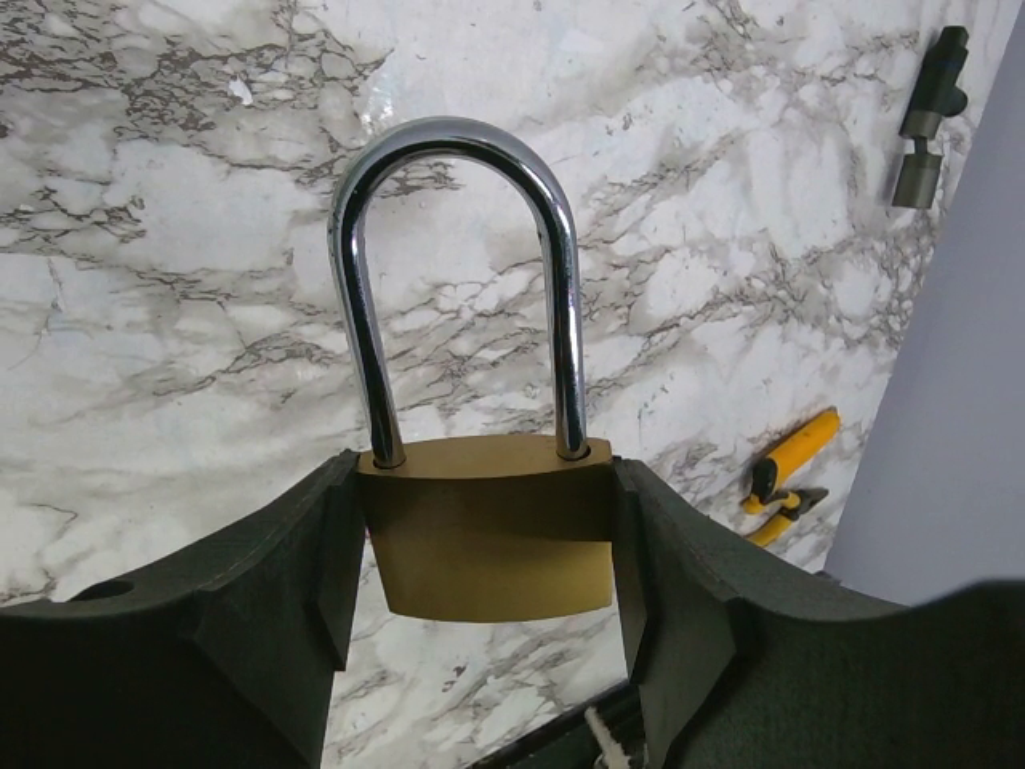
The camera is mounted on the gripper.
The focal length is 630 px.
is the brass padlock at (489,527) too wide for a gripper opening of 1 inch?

yep

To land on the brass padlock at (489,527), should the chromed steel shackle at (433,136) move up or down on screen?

down

